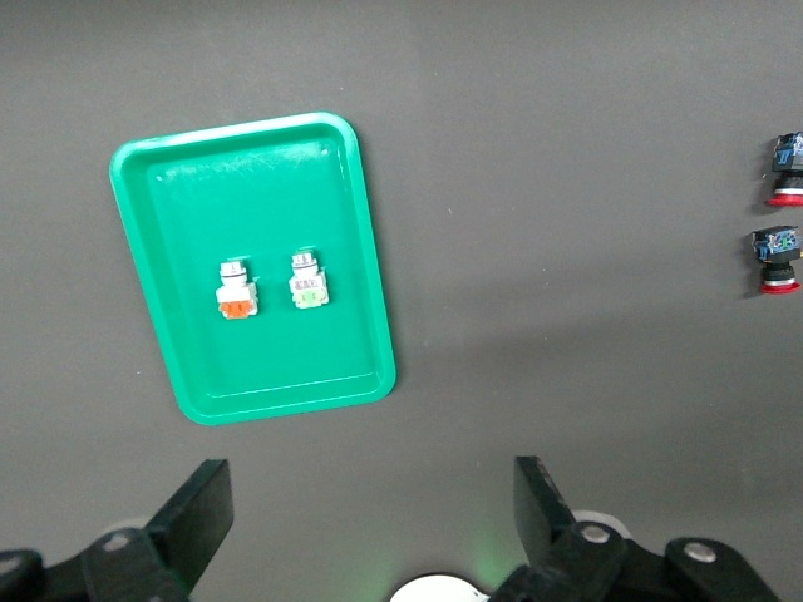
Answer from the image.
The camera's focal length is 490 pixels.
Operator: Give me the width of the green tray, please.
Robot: About 26.6 centimetres across.
